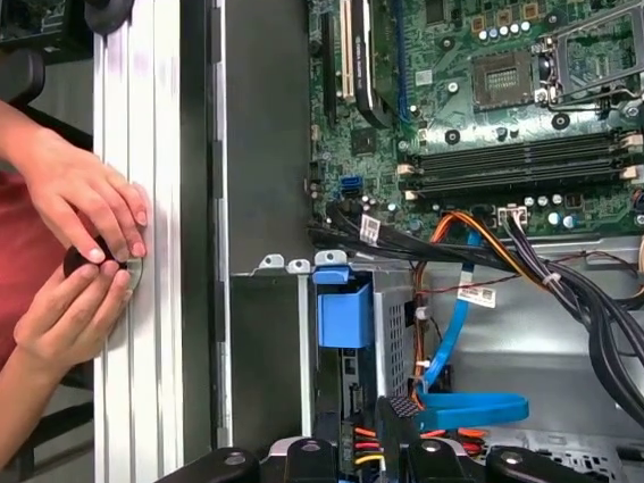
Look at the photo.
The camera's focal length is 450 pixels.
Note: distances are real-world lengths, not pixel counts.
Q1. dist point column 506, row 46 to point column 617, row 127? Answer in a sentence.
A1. The 3D distance between point column 506, row 46 and point column 617, row 127 comes to 4.0 inches.

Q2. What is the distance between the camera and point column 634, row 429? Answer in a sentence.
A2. Judging by eye, point column 634, row 429 is 11.7 inches from the camera.

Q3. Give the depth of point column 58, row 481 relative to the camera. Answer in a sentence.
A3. From the viewpoint of this photo, point column 58, row 481 is 64.6 inches away.

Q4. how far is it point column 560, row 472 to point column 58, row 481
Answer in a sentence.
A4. The 3D distance between point column 560, row 472 and point column 58, row 481 comes to 79.5 inches.

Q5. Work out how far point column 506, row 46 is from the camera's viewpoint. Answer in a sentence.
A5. The scene depth at point column 506, row 46 is 13.0 inches.

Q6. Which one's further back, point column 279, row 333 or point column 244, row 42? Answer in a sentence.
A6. Measured from the camera, the farther of point column 279, row 333 and point column 244, row 42 is point column 279, row 333.

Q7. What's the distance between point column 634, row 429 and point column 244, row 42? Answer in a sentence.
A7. A straight line from point column 634, row 429 to point column 244, row 42 would be 14.2 inches long.

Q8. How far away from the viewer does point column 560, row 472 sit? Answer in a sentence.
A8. Measured from the camera, point column 560, row 472 is 3.9 inches away.

